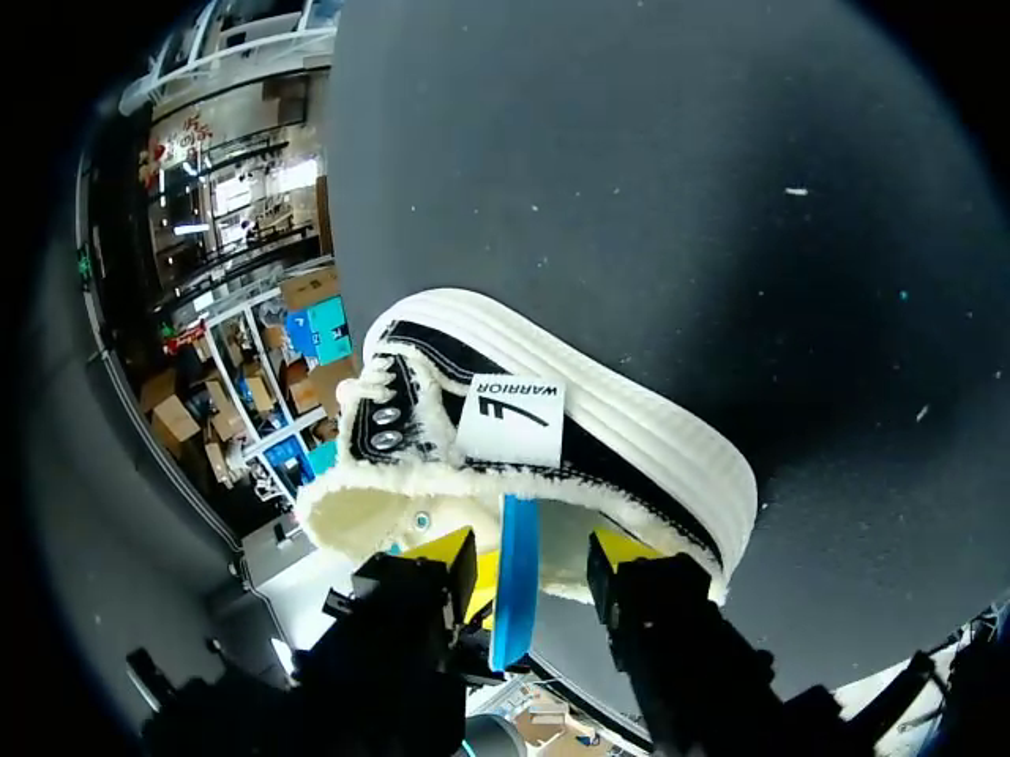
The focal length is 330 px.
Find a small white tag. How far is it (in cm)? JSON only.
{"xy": [513, 413], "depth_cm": 11.2}
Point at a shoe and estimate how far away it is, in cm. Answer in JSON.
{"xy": [647, 469], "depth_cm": 9.9}
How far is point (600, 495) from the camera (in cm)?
9.4
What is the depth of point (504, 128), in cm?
11.1
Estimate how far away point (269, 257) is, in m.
1.735
